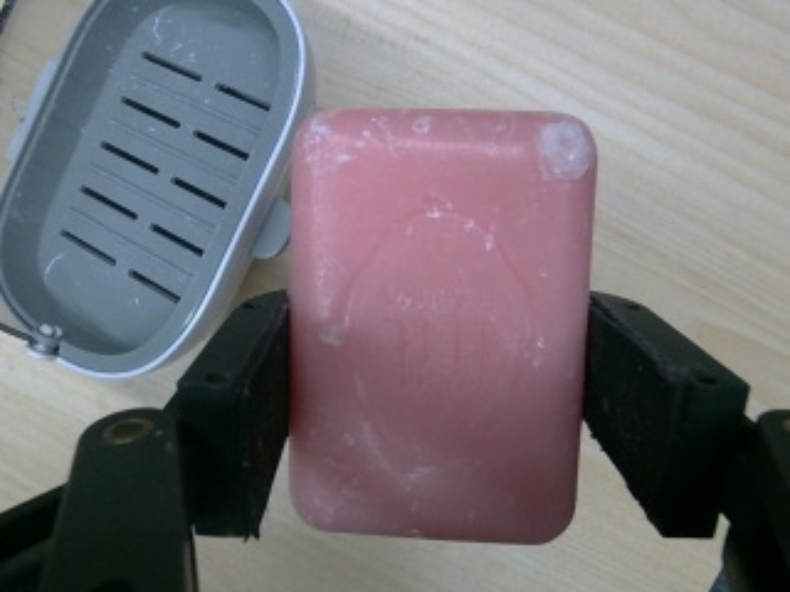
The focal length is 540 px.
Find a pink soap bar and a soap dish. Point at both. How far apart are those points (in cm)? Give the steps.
Pink soap bar: pixel (443, 196), depth: about 8.2 cm
Soap dish: pixel (104, 213), depth: about 17.8 cm
Difference across the image: about 10.4 cm
Depth difference = 17.8 - 8.2 = 9.6 cm
Total distance = sqrt(difference across the image^2 + depth difference^2) = sqrt(10.4^2 + 9.6^2) = 14.2 cm
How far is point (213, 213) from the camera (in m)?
0.169
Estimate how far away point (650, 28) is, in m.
0.203
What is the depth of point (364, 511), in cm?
8.6
